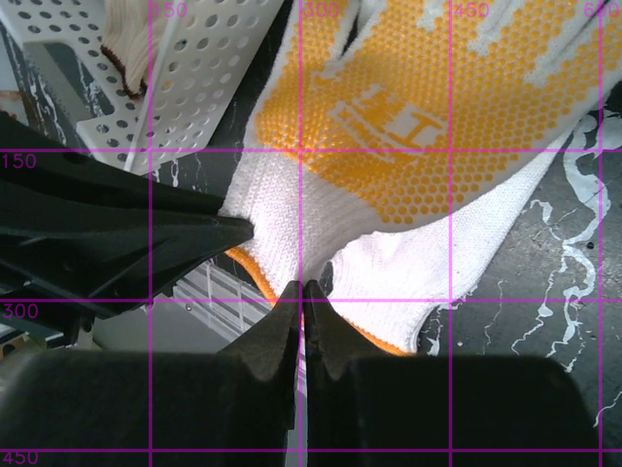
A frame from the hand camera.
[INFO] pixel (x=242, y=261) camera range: 18.6 centimetres
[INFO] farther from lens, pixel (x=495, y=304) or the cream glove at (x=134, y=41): the cream glove at (x=134, y=41)
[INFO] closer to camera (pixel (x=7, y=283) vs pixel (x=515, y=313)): pixel (x=7, y=283)
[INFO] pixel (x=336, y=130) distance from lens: 16.8 centimetres
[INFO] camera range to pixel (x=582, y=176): 17.5 centimetres
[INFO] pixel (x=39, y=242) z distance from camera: 15.2 centimetres
